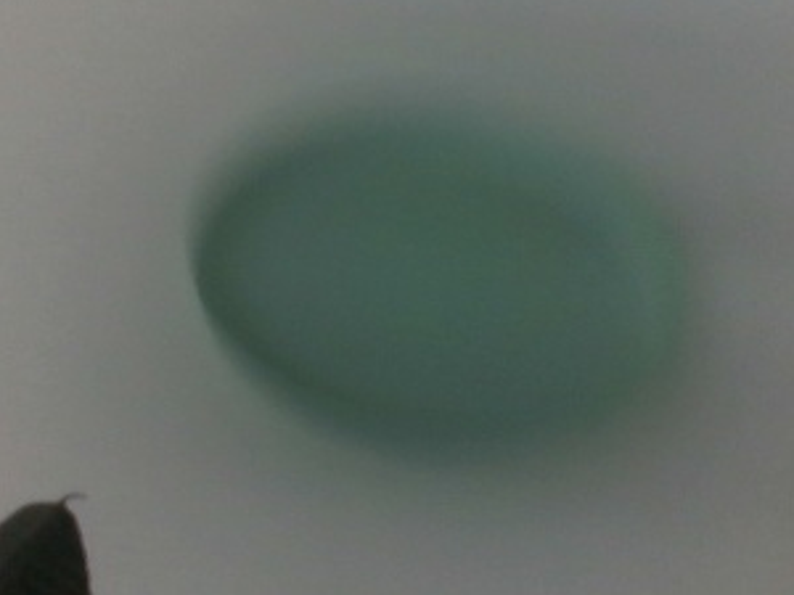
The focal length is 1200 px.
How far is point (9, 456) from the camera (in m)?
0.412
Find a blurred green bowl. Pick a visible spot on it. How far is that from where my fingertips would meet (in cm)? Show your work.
Where the fingertips would meet: at (457, 581), depth: about 11.9 cm
Blurred green bowl: at (440, 278), depth: about 49.5 cm
Ahead = object depth - fingertip depth = 49.5 - 11.9 = 37.6 cm
Right of the fingertips: about 0.6 cm
Down from the fingertips: about -2.7 cm
Straight-line distance = sqrt(ahead^2 + right^2 + down^2) = sqrt(37.6^2 + 0.6^2 + (-2.7)^2) = 37.7 cm
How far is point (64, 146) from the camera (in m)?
0.534
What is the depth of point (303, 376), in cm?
45.0
